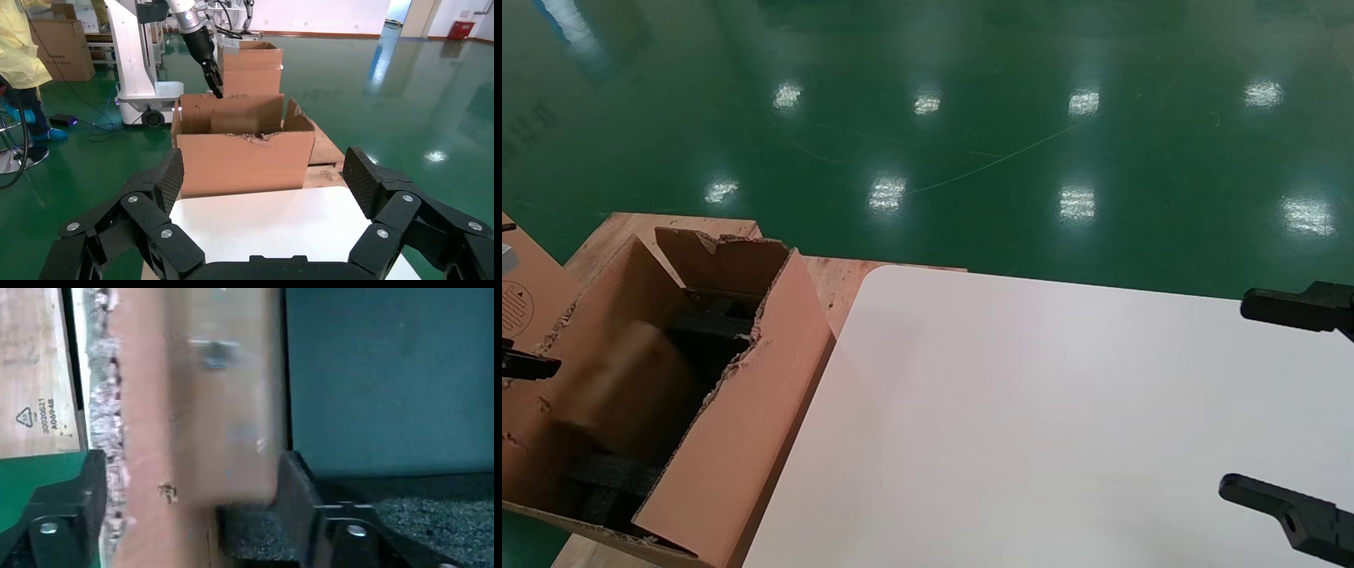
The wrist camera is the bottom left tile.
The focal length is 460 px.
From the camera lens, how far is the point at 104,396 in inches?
7.88

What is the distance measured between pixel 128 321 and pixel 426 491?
24.3 cm

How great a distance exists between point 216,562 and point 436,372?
8.96 inches

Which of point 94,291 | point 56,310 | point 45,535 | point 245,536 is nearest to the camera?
point 45,535

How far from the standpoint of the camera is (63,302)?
3.213 ft

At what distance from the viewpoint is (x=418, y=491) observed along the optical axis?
13.77 inches

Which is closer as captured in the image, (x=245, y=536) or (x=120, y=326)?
(x=120, y=326)

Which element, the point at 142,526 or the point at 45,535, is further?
the point at 142,526

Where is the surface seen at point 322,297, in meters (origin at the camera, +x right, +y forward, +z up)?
(0.060, 0.405, 0.107)

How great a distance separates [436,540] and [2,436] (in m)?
1.014

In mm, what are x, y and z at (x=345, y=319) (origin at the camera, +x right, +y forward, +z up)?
(78, 405, 88)

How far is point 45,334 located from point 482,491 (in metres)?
0.916

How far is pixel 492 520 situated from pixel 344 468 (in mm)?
133

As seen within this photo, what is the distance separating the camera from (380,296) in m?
0.397

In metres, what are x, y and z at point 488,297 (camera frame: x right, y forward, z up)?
(0.176, 0.385, 0.096)

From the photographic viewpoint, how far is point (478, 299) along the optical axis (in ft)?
1.267

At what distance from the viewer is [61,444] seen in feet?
3.324

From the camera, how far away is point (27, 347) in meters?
0.991

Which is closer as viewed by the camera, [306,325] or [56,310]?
[306,325]

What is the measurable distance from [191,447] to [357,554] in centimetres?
19.1

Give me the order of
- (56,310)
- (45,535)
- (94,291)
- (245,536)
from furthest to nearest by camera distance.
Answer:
(56,310) → (245,536) → (94,291) → (45,535)

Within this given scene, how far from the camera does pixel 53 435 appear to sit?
101.2cm

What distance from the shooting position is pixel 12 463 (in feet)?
3.581
